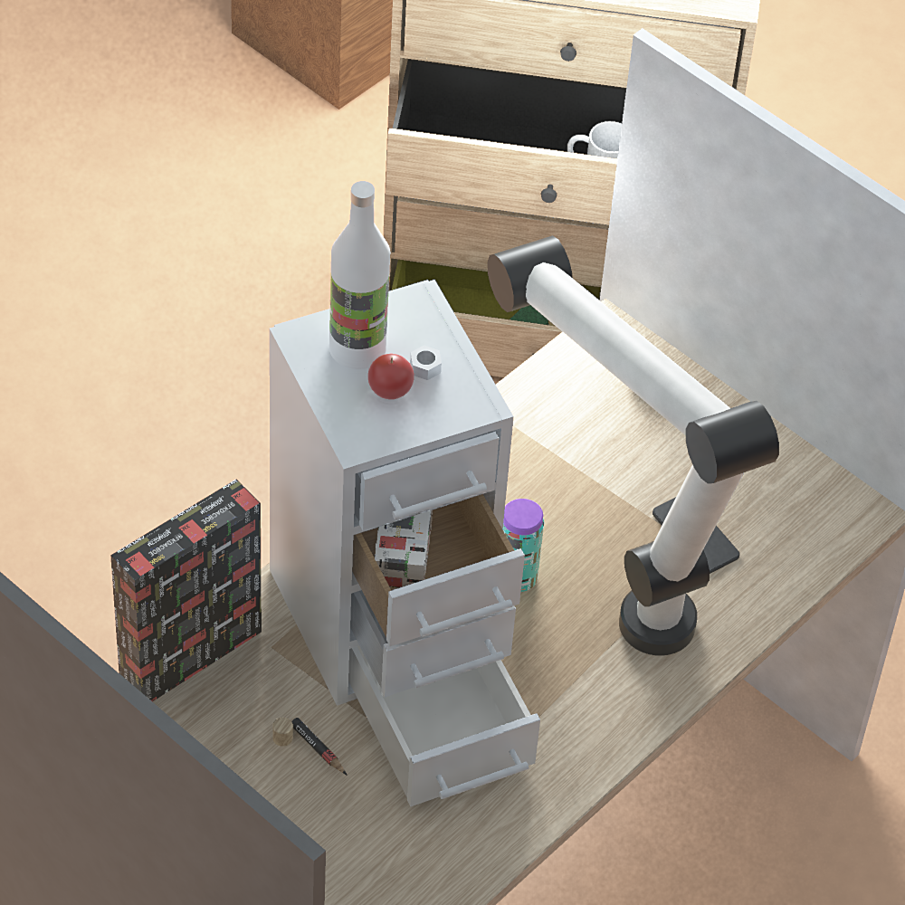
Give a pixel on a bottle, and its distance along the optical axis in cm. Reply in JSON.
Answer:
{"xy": [359, 285], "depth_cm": 379.6}

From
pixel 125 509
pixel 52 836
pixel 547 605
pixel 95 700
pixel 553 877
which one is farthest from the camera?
pixel 125 509

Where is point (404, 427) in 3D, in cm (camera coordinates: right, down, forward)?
(-6.2, -3.2, 386.4)

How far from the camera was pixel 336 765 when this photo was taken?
163.56 inches

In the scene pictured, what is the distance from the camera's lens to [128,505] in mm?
5285

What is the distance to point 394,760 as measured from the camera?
412.6 cm

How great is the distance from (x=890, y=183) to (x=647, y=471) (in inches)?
61.95

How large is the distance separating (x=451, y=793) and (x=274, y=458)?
0.53 meters

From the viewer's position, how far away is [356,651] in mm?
4162

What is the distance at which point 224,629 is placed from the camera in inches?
166.47

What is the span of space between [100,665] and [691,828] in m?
1.58

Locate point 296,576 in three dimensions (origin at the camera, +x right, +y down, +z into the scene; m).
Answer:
(-0.223, 0.178, 4.233)

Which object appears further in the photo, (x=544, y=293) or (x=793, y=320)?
(x=793, y=320)

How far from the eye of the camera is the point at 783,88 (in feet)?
19.83

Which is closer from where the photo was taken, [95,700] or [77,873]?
[95,700]

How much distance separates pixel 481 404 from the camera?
3.89 meters

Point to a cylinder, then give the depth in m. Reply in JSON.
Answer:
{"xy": [282, 731], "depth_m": 4.160}

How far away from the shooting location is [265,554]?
17.161ft

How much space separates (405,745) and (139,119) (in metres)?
2.19
